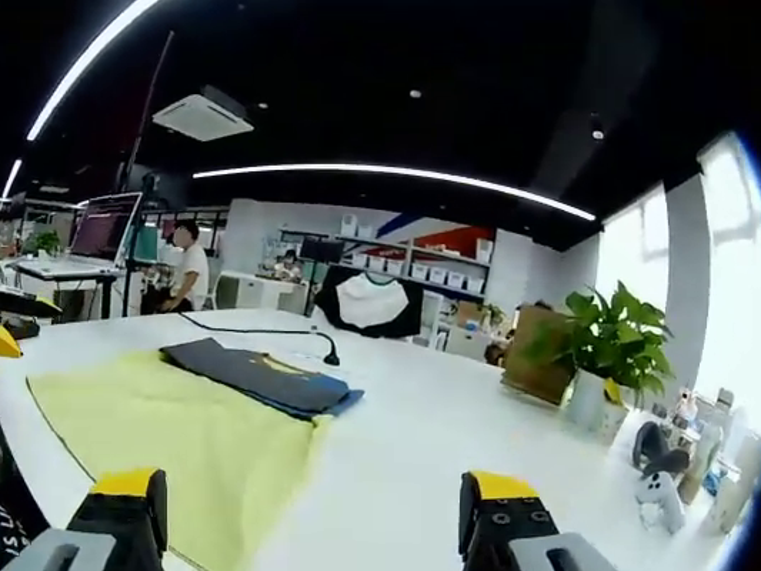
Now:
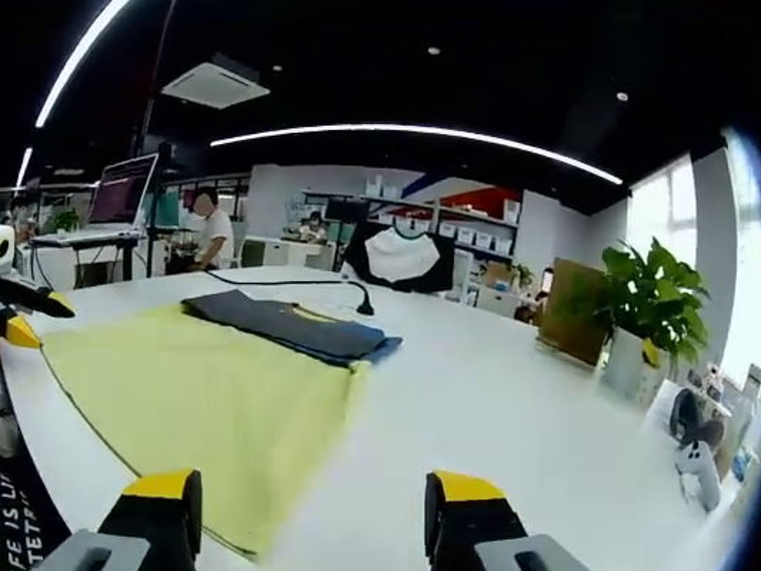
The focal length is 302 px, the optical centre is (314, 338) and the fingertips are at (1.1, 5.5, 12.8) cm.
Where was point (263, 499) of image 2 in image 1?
[234, 535]
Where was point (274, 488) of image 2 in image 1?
[244, 526]
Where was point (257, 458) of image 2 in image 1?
[227, 500]
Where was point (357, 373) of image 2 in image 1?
[319, 427]
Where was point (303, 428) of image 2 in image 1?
[268, 478]
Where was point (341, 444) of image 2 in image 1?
[304, 492]
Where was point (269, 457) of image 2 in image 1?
[238, 500]
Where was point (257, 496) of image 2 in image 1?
[229, 531]
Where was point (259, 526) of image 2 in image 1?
[231, 557]
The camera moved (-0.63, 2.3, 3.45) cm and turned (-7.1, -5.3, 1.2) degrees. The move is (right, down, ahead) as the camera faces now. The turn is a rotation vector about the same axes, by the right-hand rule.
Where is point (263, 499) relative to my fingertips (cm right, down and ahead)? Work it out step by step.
Same point in image 1: (234, 535)
Lens distortion: too large to triangulate
Estimated depth ≈ 15.6 cm
Right of the camera ≈ -3.0 cm
Down from the camera ≈ 9.4 cm
From the fingertips = (right, down, depth) - fingertips = (-3.0, 9.4, 15.6) - (1.1, 5.5, 12.8) = (-4.1, 3.9, 2.8) cm
If I closed now, would that point be between the fingertips? no
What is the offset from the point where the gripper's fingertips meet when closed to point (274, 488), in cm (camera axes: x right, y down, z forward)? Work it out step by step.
Same point in image 1: (244, 526)
Lens distortion: too large to triangulate
Estimated depth ≈ 16.7 cm
Right of the camera ≈ -2.4 cm
Down from the camera ≈ 9.2 cm
From the fingertips = (right, down, depth) - fingertips = (-2.4, 9.2, 16.7) - (1.1, 5.5, 12.8) = (-3.5, 3.7, 3.9) cm
If I closed now, would that point be between the fingertips? no
